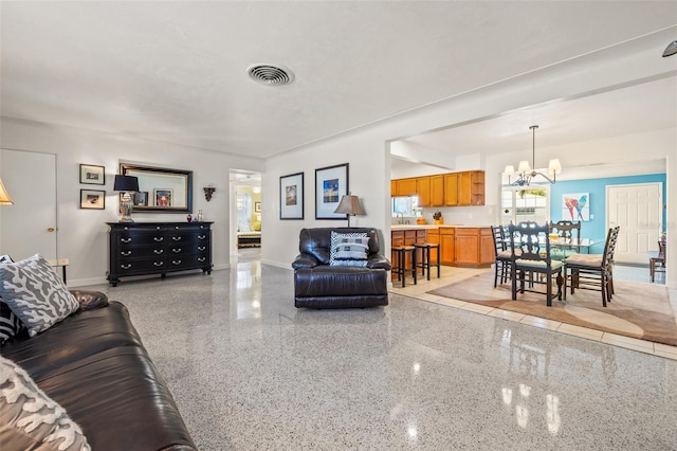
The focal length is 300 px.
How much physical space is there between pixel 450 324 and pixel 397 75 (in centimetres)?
252

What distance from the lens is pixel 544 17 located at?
2164 millimetres

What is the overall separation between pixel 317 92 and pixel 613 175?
7.64m

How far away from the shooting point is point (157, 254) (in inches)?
198

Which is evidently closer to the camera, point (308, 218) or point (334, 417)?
point (334, 417)

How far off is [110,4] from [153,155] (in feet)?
12.7

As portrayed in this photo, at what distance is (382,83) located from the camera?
3.18 m

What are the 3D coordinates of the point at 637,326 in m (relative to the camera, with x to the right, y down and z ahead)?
(2.84, 0.96, 2.89)

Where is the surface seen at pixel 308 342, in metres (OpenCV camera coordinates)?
(-0.26, 1.00, 2.60)

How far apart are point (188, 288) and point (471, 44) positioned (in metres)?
4.60

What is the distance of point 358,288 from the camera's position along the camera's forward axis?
3.43 m

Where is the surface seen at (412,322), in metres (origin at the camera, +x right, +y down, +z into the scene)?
(0.75, 0.98, 3.09)

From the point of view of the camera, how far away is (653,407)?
5.65ft

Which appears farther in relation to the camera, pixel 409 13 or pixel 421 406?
pixel 409 13

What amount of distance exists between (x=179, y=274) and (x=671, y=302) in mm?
7203

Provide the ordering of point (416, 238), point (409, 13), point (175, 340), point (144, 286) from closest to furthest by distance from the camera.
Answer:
point (409, 13) < point (175, 340) < point (144, 286) < point (416, 238)

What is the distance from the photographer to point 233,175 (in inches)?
326

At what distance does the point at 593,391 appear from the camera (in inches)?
73.8

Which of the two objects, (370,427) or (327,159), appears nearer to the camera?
(370,427)

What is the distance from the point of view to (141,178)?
5.35 meters

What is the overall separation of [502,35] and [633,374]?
2.60m

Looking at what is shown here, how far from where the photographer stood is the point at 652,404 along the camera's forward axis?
68.6 inches

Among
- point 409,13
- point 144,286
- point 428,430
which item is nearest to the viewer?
point 428,430
